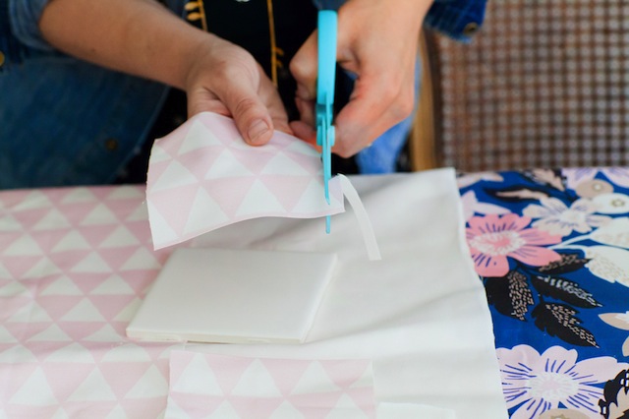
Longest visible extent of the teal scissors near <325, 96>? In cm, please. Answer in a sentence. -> The actual length of the teal scissors near <325, 96> is close to 15.5 centimetres.
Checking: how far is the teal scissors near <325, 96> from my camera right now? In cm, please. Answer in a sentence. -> The depth of the teal scissors near <325, 96> is 76.0 centimetres.
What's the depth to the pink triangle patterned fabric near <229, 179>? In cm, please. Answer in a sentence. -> The pink triangle patterned fabric near <229, 179> is at a depth of 71.2 centimetres.
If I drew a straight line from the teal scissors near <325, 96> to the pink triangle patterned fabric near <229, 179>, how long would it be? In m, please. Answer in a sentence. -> Measured point to point, the teal scissors near <325, 96> and the pink triangle patterned fabric near <229, 179> are 0.099 metres apart.
